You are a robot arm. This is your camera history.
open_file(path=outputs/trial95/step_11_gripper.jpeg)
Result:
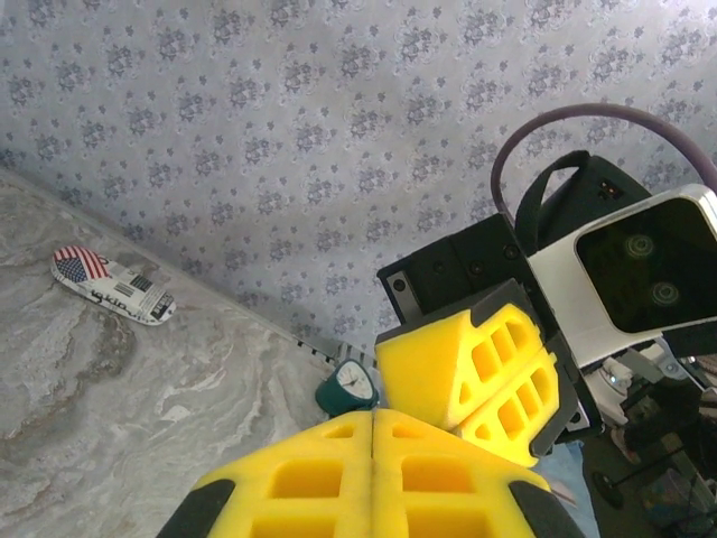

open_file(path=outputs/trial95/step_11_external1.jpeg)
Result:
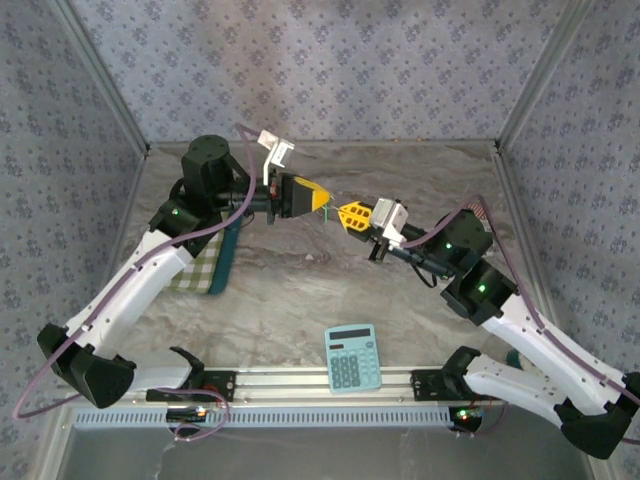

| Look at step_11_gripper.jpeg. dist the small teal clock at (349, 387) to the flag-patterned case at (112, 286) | 36.3 centimetres |
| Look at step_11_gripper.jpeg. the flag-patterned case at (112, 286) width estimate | 6.1 centimetres |
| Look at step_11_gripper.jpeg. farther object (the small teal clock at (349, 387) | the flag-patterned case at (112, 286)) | the small teal clock |
